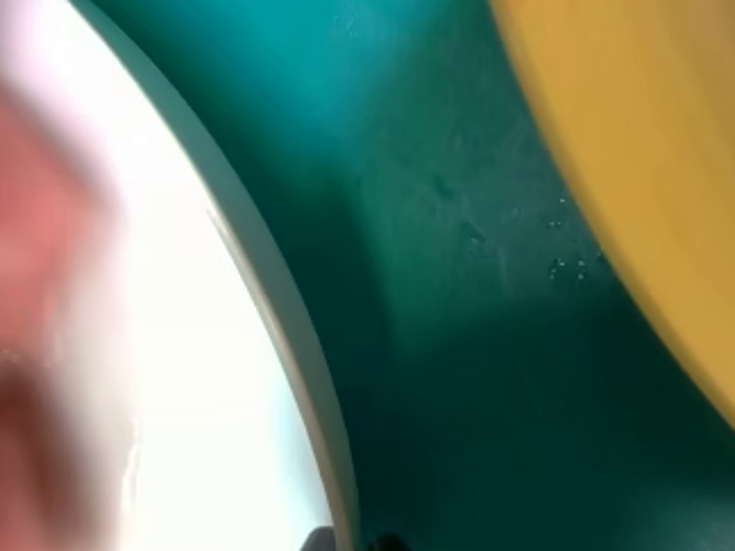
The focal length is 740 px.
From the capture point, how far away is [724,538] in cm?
8.6

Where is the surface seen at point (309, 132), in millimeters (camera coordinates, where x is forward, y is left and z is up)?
(94, 7, 18)

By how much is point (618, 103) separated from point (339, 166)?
34mm

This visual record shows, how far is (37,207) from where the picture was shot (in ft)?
0.34

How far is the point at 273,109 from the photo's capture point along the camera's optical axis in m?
0.10

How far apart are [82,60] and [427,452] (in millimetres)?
70

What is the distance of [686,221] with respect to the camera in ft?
0.25

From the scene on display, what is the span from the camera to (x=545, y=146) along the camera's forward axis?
83mm

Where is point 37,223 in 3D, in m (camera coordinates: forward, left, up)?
(0.105, 0.047, 0.007)

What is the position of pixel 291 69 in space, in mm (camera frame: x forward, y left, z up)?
(92, 9, 26)

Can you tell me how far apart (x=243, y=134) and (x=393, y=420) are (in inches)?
1.68

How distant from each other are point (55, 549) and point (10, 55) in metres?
0.07

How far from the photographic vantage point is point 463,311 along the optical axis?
9.2 centimetres

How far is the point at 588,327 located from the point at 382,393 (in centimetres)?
2.8

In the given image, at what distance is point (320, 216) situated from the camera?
0.314 ft

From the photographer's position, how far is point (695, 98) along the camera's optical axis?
7.4 cm

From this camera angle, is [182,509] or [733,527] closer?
[733,527]

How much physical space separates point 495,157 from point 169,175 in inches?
1.70

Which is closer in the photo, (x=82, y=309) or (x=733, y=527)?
(x=733, y=527)

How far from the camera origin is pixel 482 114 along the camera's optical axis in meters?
0.09

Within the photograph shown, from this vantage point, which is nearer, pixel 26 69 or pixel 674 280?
pixel 674 280
